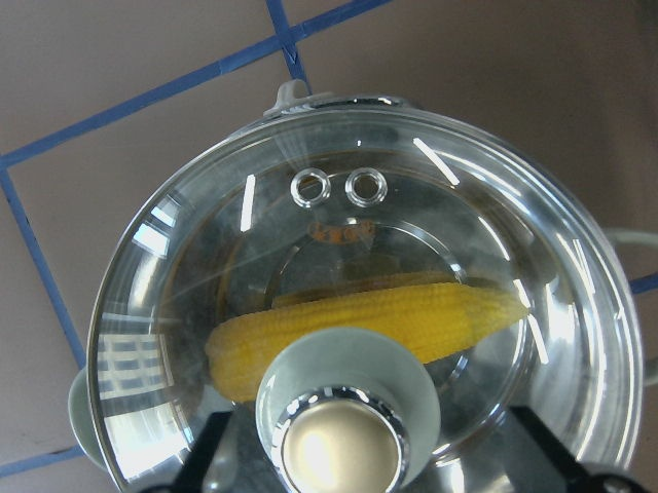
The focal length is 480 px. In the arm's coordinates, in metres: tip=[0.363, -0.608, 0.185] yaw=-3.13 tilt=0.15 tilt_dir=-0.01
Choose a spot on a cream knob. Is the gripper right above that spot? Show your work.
Cream knob: at (334, 452)
Where the gripper would land: (367, 421)
Error right in the picture ≈ -0.009 m
Error up in the picture ≈ -0.004 m
Picture right, in the arm's axes = (cos(yaw), sin(yaw)) = (cos(-3.13), sin(-3.13)) = (-1.000, -0.012)
Picture up, in the arm's axes = (-sin(yaw), cos(yaw)) = (0.012, -1.000)
Move = error right · picture right + error up · picture up = -0.009 · (-1.000, -0.012) + (-0.004) · (0.012, -1.000) = (0.009, 0.004) m
New position = tip + move = (0.363, -0.608) + (0.009, 0.004) = (0.372, -0.604) m
Length of the move = √(0.009² + 0.004²) = 0.010 m
Lined up (within 0.02 m)? 0.010 < 0.02, so yes
